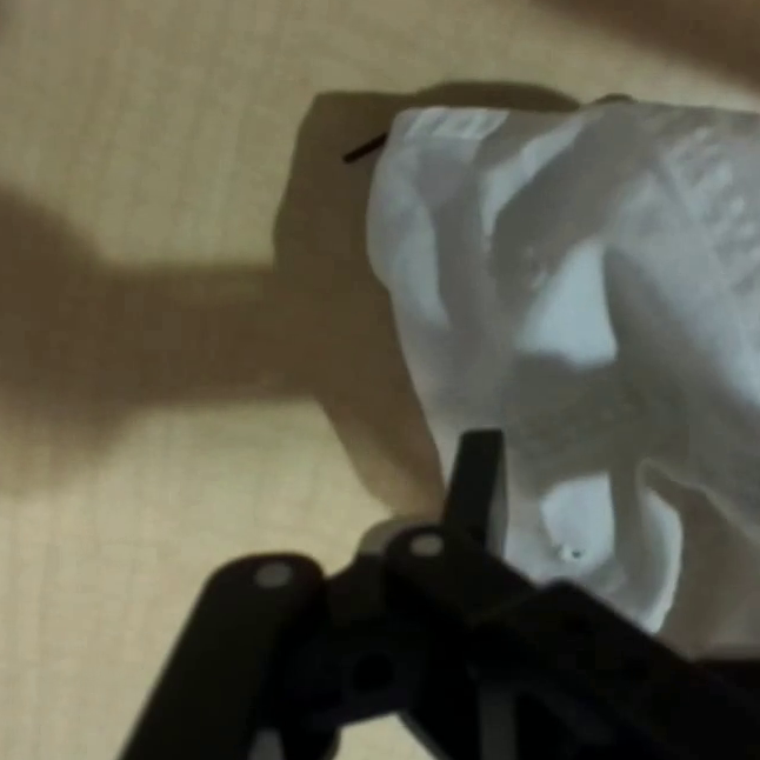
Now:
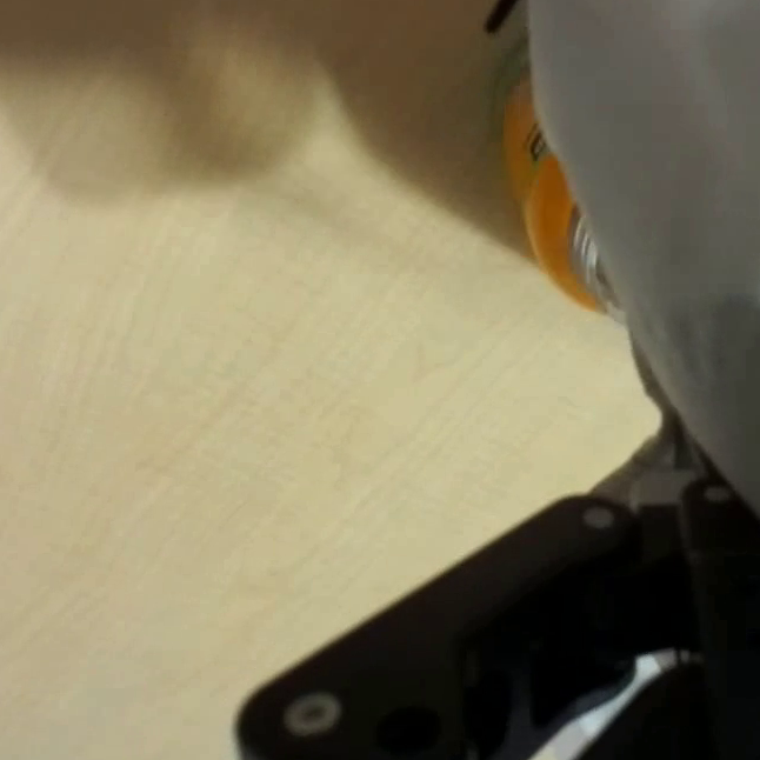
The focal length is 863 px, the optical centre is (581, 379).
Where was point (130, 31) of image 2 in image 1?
out of view
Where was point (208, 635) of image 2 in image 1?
out of view
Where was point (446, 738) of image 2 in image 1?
on the gripper
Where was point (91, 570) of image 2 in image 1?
out of view
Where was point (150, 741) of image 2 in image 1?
out of view
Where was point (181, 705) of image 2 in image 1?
out of view
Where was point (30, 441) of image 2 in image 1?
out of view
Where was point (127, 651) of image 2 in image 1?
out of view
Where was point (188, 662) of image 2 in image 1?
out of view
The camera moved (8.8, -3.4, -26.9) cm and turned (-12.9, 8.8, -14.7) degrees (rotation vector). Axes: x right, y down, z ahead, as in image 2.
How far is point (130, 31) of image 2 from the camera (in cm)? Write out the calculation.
Same point in image 1: out of view, so can't triangulate
Depth ≈ 39.2 cm
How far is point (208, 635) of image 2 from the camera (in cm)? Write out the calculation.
Same point in image 1: out of view, so can't triangulate
Depth ≈ 61.5 cm
